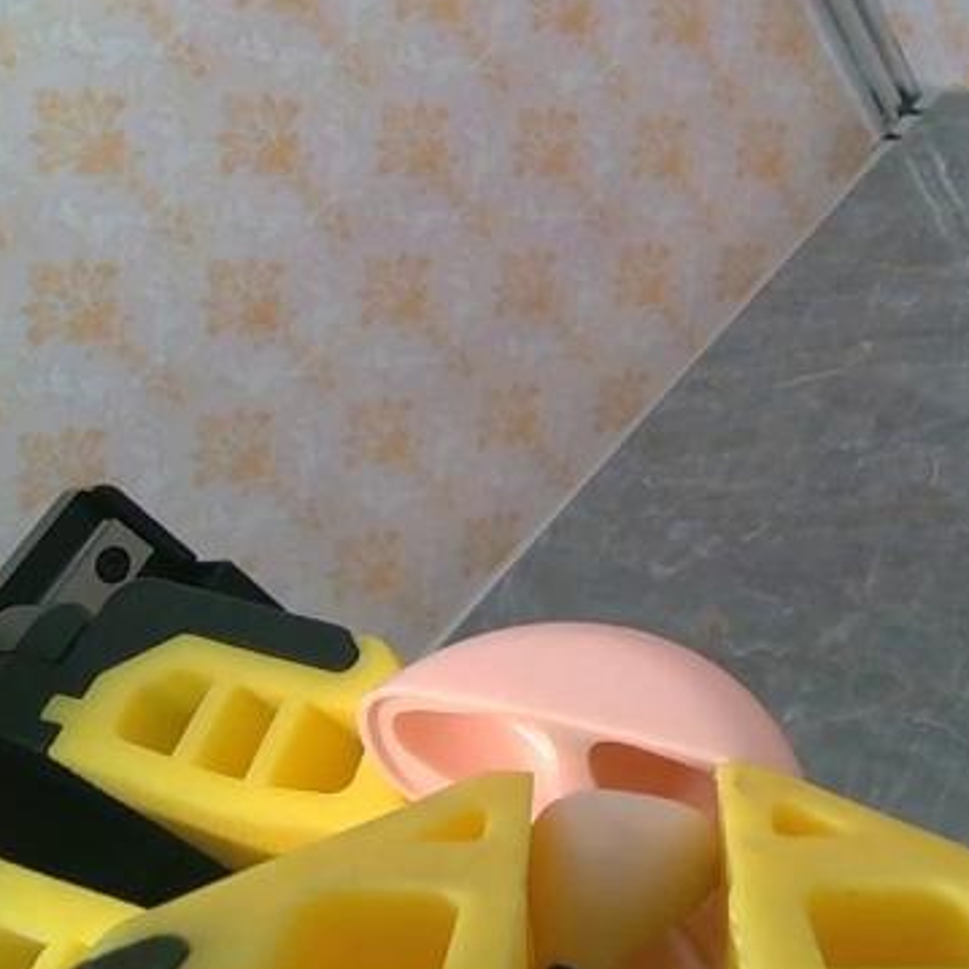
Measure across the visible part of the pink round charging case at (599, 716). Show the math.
Physical size ≈ 4.1 cm
Endpoints: (360, 720), (767, 714)
Apparent size = √((767 - 360)² + (720 - 714)²) = 407 px
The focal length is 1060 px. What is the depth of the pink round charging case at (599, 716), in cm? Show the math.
Depth = focal length · physical size / apparent size = 1060 · 4.1 / 407 = 10.7 cm
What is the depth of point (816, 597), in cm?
51.8
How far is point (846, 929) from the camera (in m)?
0.07
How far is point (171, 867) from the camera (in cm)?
13.4
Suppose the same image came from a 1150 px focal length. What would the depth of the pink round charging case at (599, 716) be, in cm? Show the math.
Depth = focal length · physical size / apparent size = 1150 · 4.1 / 407 = 11.6 cm
